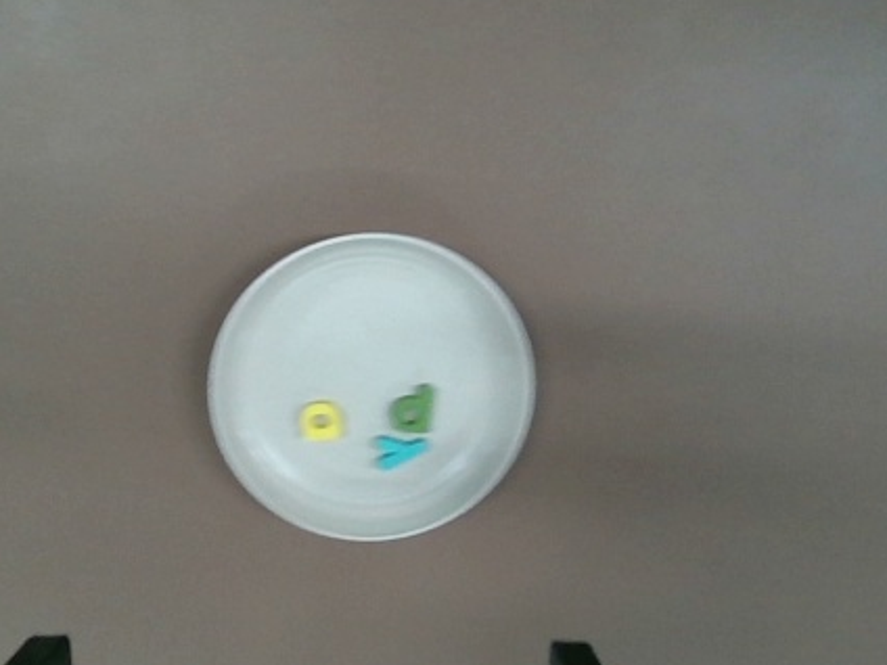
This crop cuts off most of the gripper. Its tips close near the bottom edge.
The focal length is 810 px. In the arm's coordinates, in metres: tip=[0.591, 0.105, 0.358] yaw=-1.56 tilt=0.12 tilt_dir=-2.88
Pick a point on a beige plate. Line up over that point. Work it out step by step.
Beige plate: at (367, 310)
Going straight down, the gripper lands at: (331, 331)
Offset right in the image ≈ 0.023 m
Offset up in the image ≈ 0.012 m
Image right, in the arm's axes = (cos(yaw), sin(yaw)) = (cos(-1.56), sin(-1.56)) = (0.011, -1.000)
Image up, in the arm's axes = (-sin(yaw), cos(yaw)) = (1.000, 0.011)
Move = offset right × image right + offset up × image up = 0.023 × (0.011, -1.000) + 0.012 × (1.000, 0.011) = (0.012, -0.023) m
New position = tip + move = (0.591, 0.105) + (0.012, -0.023) = (0.603, 0.082) m
Length of the move = √(0.012² + (-0.023)²) = 0.026 m
Lined up before moving (within 0.02 m)? 0.026 ≥ 0.02, so no
